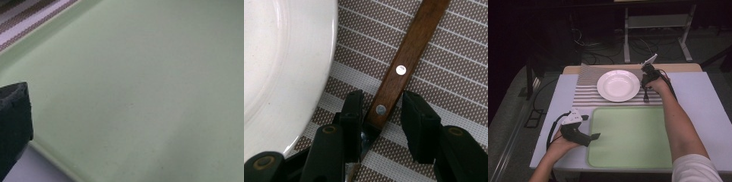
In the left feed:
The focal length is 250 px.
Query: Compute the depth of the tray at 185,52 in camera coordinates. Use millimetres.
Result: 213
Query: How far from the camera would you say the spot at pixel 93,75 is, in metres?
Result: 0.195
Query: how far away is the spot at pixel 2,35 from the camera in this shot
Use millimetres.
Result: 220
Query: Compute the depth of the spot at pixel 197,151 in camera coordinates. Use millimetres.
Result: 162
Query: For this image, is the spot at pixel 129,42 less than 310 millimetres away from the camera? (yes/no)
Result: Yes
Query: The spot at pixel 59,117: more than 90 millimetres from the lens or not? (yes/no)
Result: Yes
